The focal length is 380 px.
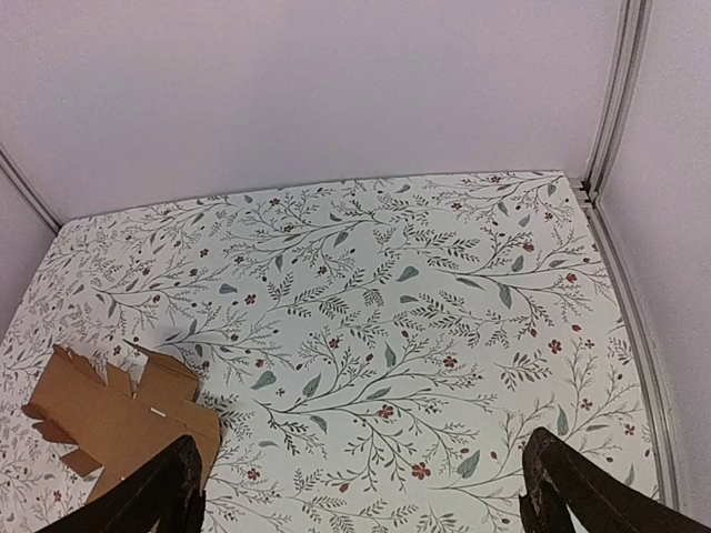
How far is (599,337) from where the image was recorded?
1.269 ft

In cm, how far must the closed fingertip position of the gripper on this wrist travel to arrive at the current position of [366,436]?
30.9

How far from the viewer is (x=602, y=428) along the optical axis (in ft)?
1.06

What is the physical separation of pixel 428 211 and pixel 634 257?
322 millimetres

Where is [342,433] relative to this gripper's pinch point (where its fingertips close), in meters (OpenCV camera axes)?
(-0.017, 0.129, 0.286)

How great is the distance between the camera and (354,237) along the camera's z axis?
0.55 m

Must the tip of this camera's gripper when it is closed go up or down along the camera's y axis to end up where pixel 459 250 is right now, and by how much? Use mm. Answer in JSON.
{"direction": "up", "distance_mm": 72}

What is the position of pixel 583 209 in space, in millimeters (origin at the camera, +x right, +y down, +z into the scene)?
(369, -90, 538)

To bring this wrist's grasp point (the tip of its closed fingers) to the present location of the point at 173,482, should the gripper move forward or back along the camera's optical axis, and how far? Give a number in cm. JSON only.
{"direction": "back", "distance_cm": 1.7}

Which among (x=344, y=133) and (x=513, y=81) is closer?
(x=513, y=81)

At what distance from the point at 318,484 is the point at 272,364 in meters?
0.16

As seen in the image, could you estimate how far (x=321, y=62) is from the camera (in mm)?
471

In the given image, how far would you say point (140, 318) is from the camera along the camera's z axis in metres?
0.52

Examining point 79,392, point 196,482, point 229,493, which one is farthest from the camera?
point 79,392

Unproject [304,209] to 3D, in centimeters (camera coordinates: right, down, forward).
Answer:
(-8.4, -8.9, 60.4)

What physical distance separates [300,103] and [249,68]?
9.4 centimetres

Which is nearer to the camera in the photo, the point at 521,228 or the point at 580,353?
the point at 580,353

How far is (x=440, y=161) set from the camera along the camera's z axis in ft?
1.93

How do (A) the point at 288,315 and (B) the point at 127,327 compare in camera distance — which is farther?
(B) the point at 127,327

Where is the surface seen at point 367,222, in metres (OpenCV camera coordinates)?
(0.015, -0.062, 0.561)

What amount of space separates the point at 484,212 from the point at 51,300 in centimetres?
82.2

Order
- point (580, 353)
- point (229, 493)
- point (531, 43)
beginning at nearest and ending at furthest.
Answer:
point (229, 493)
point (580, 353)
point (531, 43)

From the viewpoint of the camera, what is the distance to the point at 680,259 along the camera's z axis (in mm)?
338

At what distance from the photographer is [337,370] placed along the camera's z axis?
426mm

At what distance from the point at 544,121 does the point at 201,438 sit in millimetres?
645

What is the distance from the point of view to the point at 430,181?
0.60m

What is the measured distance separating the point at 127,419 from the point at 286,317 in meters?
0.27
